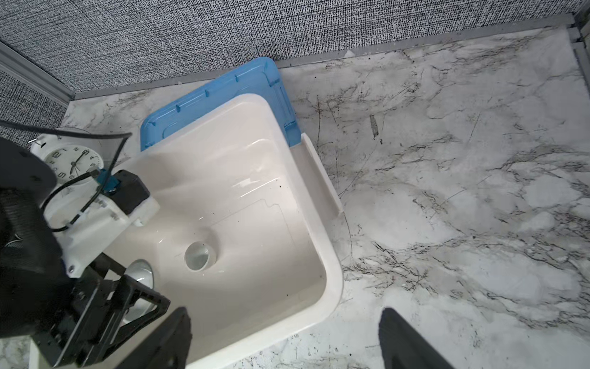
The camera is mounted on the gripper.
### which is nearer, the point at (246,285) or the point at (42,19)
the point at (246,285)

### distance the point at (175,138) and the point at (504,176)
Give it in inches. Round it. Spell it out.
eighteen inches

### Please identify which of the point at (504,176) and the point at (486,54) is nearest the camera.
the point at (504,176)

